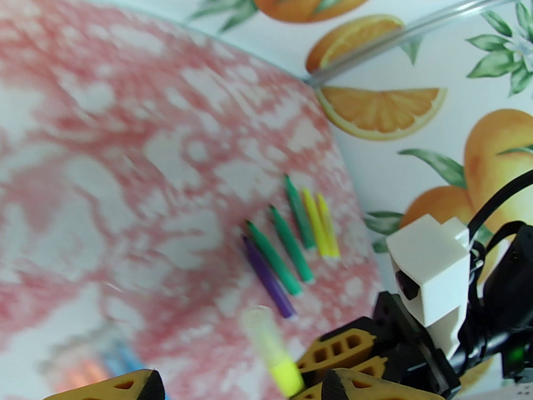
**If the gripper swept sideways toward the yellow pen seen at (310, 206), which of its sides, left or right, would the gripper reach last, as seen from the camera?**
right

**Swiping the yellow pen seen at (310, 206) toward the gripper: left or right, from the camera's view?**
left

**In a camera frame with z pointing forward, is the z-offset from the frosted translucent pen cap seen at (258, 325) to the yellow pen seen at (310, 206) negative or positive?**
positive

